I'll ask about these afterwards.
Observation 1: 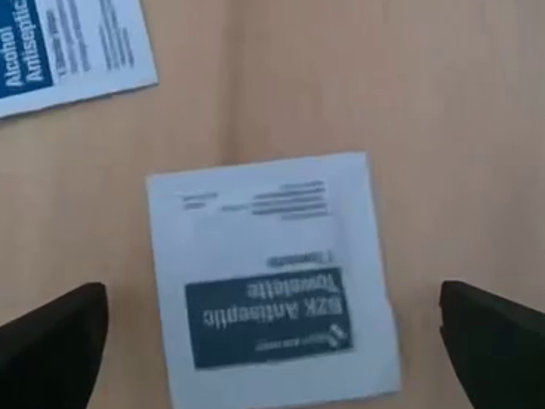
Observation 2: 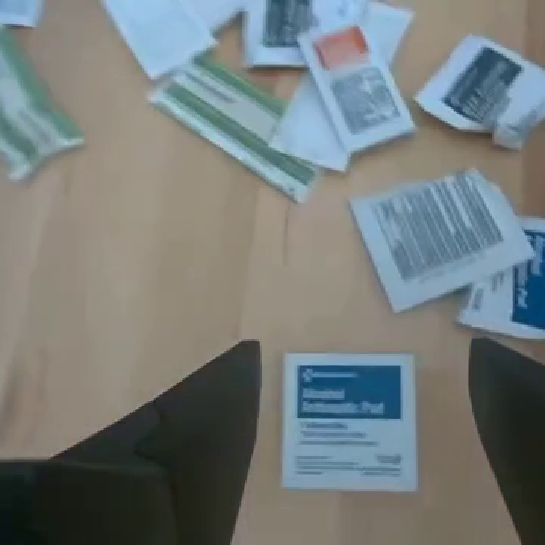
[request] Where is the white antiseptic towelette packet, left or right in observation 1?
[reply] left
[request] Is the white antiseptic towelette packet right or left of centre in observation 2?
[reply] right
